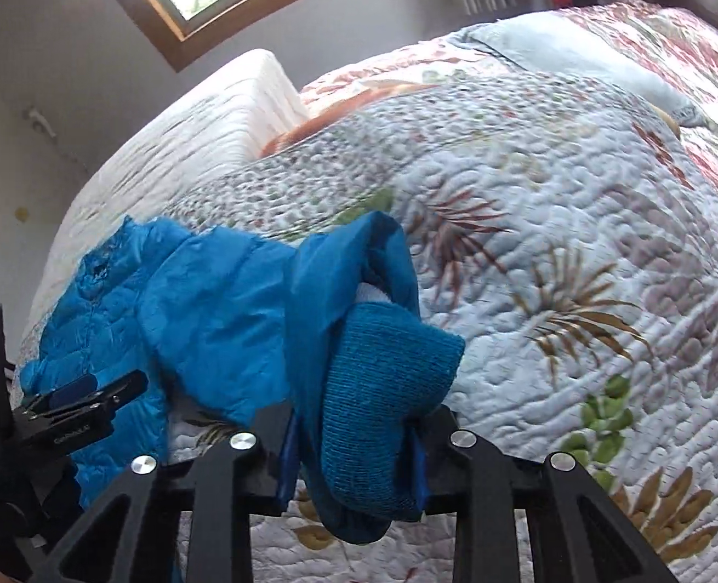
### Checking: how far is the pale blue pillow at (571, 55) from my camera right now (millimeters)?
699 millimeters

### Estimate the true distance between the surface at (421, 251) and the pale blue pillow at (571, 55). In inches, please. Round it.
40 inches

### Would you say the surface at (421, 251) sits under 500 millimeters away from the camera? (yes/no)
yes

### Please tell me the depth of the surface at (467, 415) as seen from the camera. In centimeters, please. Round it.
21 centimeters

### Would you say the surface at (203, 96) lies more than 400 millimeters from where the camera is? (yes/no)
yes

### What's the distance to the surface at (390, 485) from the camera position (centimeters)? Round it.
7 centimeters

